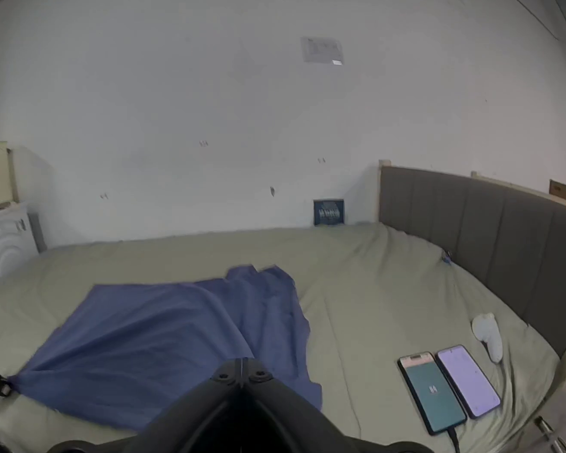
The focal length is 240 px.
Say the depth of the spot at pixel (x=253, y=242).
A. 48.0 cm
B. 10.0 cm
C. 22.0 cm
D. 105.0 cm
D
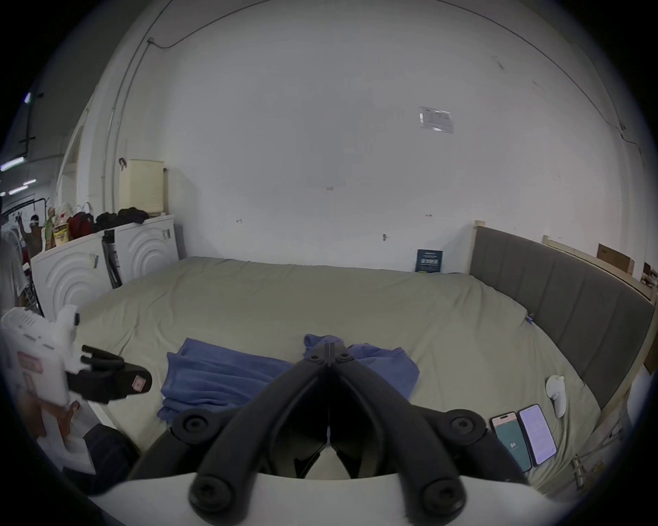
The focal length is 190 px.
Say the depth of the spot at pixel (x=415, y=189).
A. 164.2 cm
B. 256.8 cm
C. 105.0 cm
C
